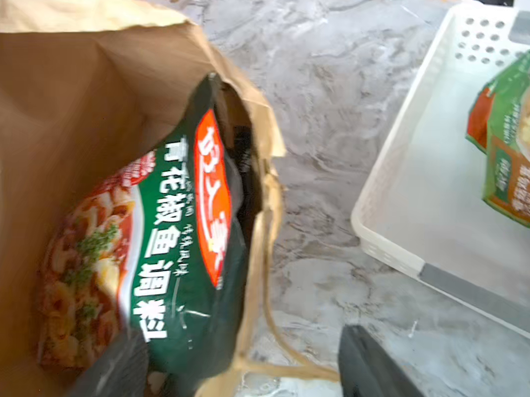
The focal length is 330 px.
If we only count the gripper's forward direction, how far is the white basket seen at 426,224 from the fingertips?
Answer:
Around 22.2 centimetres to go.
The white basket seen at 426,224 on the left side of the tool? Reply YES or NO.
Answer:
NO
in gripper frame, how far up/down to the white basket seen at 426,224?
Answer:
Shift 13.1 centimetres down.
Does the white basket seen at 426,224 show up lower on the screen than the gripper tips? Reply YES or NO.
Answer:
NO.
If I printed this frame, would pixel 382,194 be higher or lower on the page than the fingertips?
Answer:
In the frame, pixel 382,194 appears higher than the fingertips.
